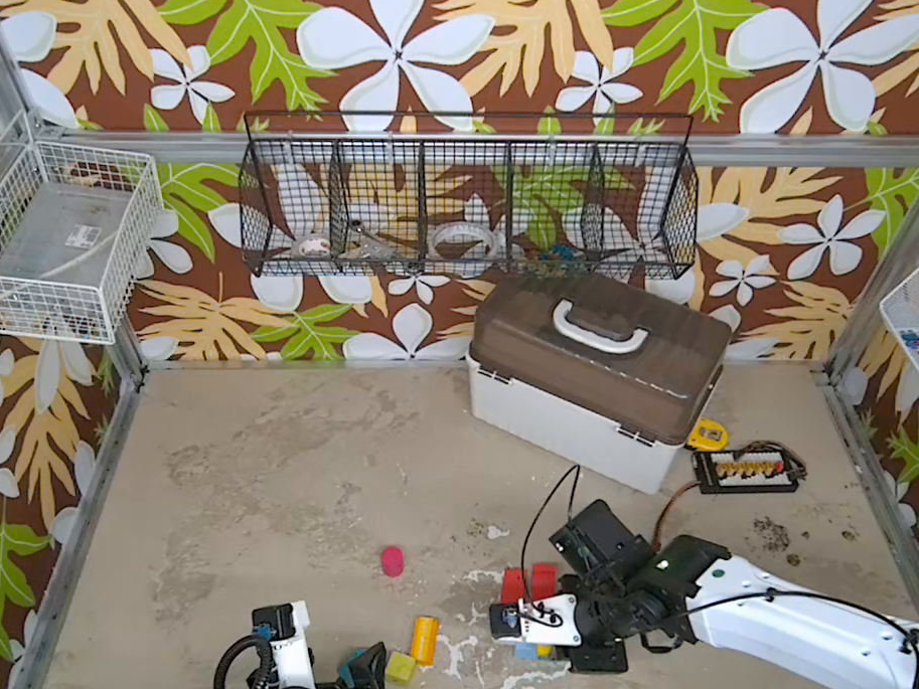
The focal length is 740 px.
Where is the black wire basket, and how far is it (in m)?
(339, 195), 0.990 m
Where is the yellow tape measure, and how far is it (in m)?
(707, 436), 1.112 m
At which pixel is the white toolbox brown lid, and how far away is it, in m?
(597, 368), 0.959 m
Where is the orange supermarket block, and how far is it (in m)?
(427, 631), 0.926 m
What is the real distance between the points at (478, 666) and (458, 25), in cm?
75.6
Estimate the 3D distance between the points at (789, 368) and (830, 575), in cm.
41.3
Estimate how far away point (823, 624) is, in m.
0.52
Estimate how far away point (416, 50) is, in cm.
86.8
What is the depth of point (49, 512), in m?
1.03
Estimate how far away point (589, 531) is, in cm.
67.8
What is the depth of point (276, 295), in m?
1.16
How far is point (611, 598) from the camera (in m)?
0.70
